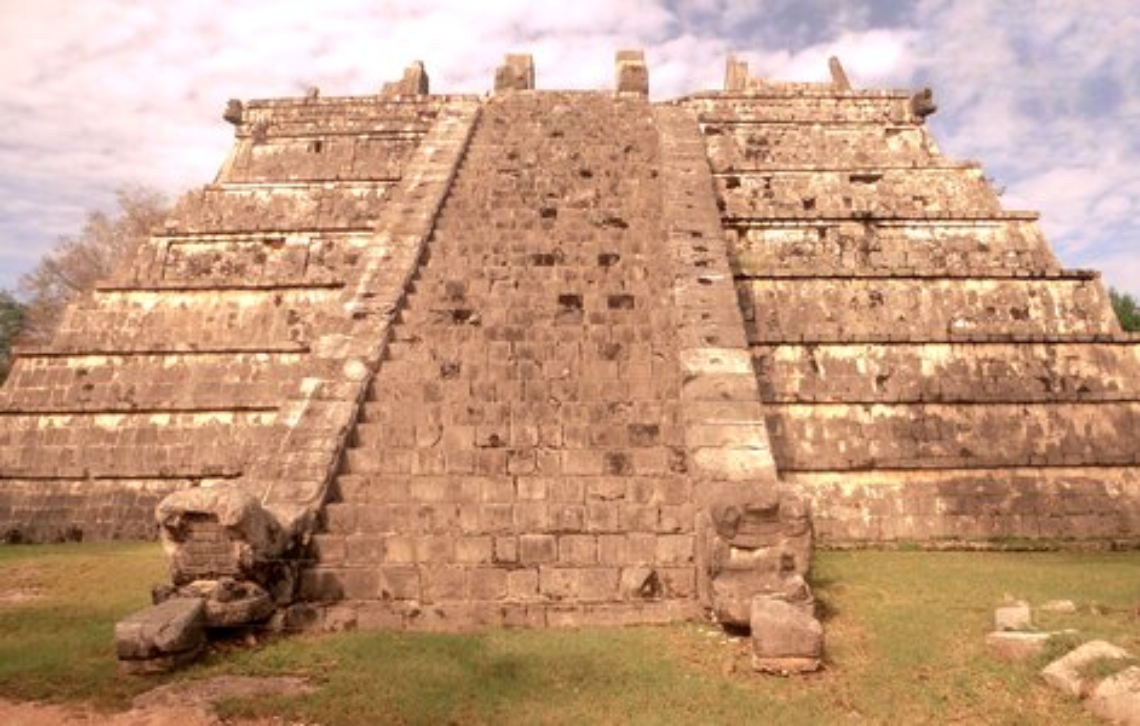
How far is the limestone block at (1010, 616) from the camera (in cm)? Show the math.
Endpoints: (993, 616), (1032, 616)
Actual size ≈ 32.2 cm
Size in the image = 1032 − 993 = 39 px
Focal length ≈ 780 px
Distance from the camera = focal length × actual size / size in the image = 780 × 32.2 / 39 = 644.0 cm
